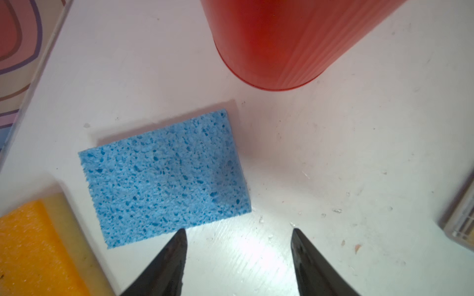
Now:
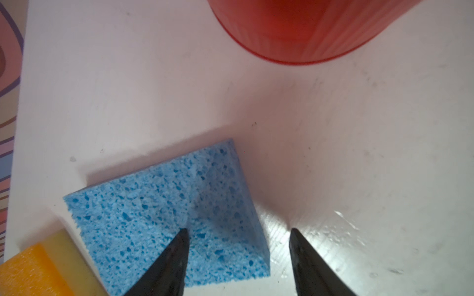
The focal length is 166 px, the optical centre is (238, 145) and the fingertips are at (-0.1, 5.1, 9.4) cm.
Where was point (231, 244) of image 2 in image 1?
[223, 186]
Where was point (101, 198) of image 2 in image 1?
[117, 152]
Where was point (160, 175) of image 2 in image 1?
[172, 132]
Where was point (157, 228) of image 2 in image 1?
[164, 176]
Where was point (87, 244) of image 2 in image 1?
[93, 197]
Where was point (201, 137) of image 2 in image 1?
[203, 109]
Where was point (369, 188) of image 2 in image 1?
[317, 149]
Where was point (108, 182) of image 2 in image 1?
[127, 138]
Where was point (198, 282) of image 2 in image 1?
[194, 223]
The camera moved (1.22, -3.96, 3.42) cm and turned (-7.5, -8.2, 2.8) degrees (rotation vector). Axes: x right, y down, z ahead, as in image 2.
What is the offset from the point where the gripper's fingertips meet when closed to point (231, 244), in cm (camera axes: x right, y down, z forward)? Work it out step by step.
Same point in image 1: (223, 186)
Lens distortion: small
Corrected for the turn = (223, 186) rotated by (7.5, 8.2, -2.8) degrees = (248, 164)
Disparity in y = 164 - 244 = -80 px
Pixels from centre = 164 - 145 = 19 px
Depth = (focal length × move down - pixels from centre × move ahead) / disparity = (166 × (-3.96) - 19 × 3.42) / (-80) = (-657.36 - 64.98) / (-80) = -722.34 / (-80) = 9.0 cm
Right of the camera ≈ -0.4 cm
Down from the camera ≈ 5.0 cm
From the fingertips = (right, down, depth) - fingertips = (-0.4, 5.0, 9.0) - (-0.1, 5.1, 9.4) = (-0.3, -0.1, -0.4) cm
Between the fingers? yes
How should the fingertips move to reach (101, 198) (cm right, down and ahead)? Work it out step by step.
Same point in image 1: (117, 152)
Lens distortion: small
Corrected for the turn = (117, 152) rotated by (7.5, 8.2, -2.8) degrees = (150, 135)
Disparity in y = 135 - 198 = -63 px
Pixels from centre = 135 - 145 = -10 px
Depth = (focal length × move down - pixels from centre × move ahead) / disparity = (166 × (-3.96) - (-10) × 3.42) / (-63) = (-657.36 - (-34.2)) / (-63) = -623.16 / (-63) = 9.9 cm
Right of the camera ≈ -8.2 cm
Down from the camera ≈ 2.9 cm
From the fingertips = (right, down, depth) - fingertips = (-8.2, 2.9, 9.9) - (-0.1, 5.1, 9.4) = (-8.1, -2.2, 0.5) cm
Between the fingers? no
